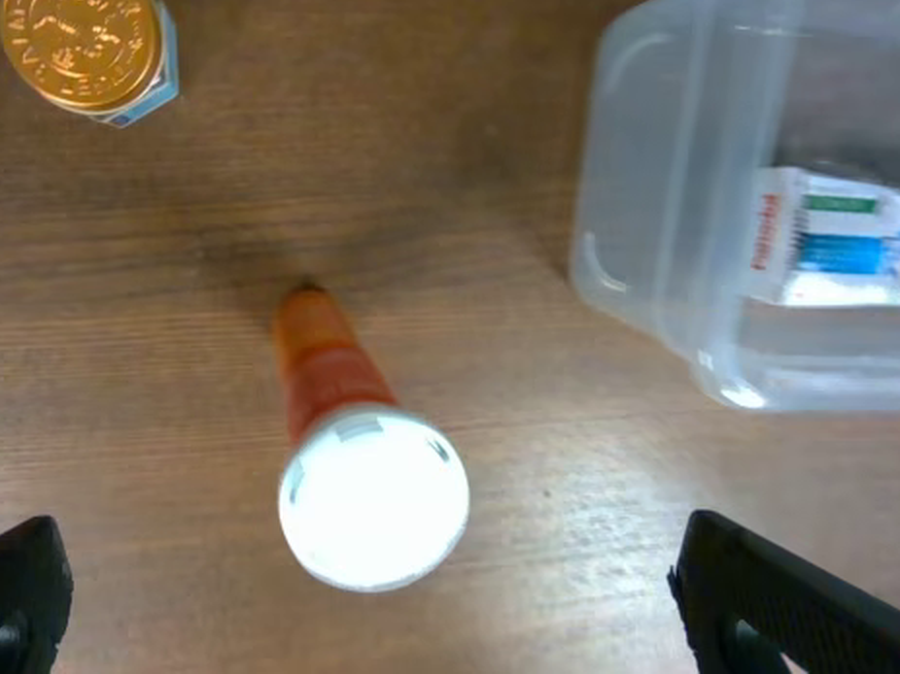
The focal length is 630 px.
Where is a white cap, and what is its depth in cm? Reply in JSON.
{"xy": [374, 480], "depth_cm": 11.0}
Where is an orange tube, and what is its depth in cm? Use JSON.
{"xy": [331, 375], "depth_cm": 14.2}
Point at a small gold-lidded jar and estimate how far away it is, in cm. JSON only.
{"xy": [90, 41], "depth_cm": 16.3}
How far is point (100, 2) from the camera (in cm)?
16.1
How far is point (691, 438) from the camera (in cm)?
28.8
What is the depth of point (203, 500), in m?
0.25
